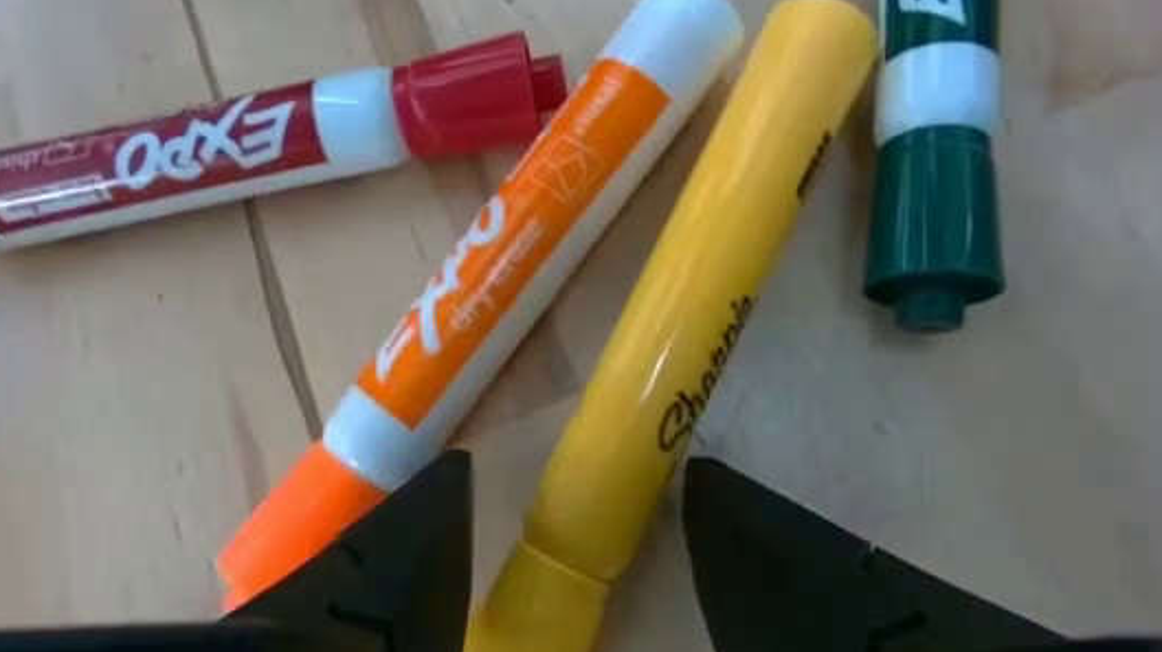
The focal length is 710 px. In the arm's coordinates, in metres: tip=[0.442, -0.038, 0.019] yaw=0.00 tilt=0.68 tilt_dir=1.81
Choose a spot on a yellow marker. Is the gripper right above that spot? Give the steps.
Yellow marker: pixel (660, 389)
Going straight down, the gripper lands at: (588, 486)
Offset right in the picture ~ 0.011 m
Offset up in the picture ~ 0.011 m
Picture right, in the arm's axes = (cos(yaw), sin(yaw)) = (cos(0.00), sin(0.00)) = (1.000, 0.000)
Picture up, in the arm's axes = (-sin(yaw), cos(yaw)) = (0.000, 1.000)
Move = offset right * picture right + offset up * picture up = 0.011 * (1.000, 0.000) + 0.011 * (0.000, 1.000) = (0.011, 0.011) m
Target = tip + move = (0.442, -0.038) + (0.011, 0.011) = (0.453, -0.027) m
Distance to move = sqrt(0.011**2 + 0.011**2) = 0.016 m
Lined up (within 0.02 m)? 0.016 < 0.02, so yes
